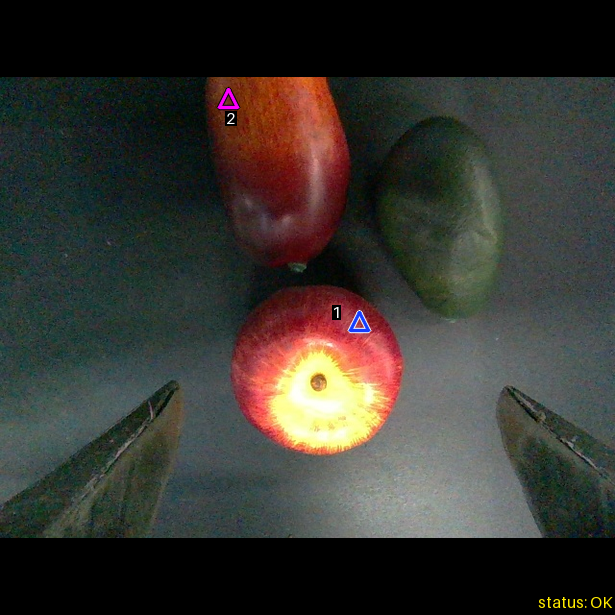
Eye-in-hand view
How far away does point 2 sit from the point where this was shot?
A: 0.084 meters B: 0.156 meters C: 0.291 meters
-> B: 0.156 meters
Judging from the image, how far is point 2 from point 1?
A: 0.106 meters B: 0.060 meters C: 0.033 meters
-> A: 0.106 meters
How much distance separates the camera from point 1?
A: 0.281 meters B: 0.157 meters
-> B: 0.157 meters
